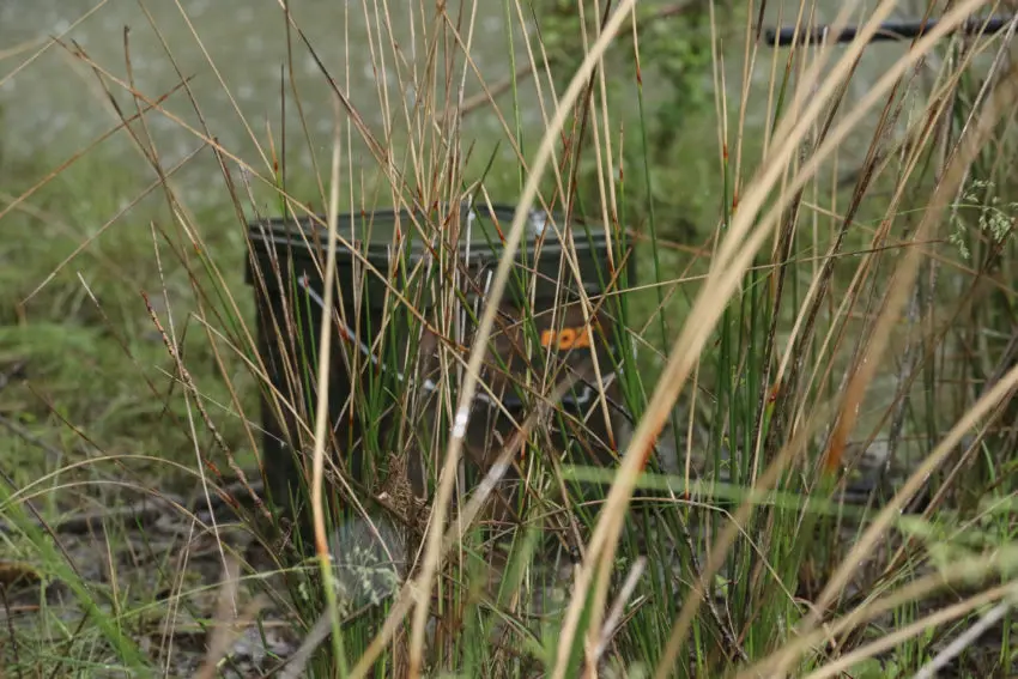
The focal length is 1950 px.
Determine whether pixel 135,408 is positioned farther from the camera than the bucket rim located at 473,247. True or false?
true
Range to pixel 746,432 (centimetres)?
around 126.6 centimetres
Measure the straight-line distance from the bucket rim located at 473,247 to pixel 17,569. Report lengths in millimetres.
around 508 millimetres
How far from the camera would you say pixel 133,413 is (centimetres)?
around 226.8 centimetres
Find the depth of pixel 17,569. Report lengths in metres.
around 1.767 metres
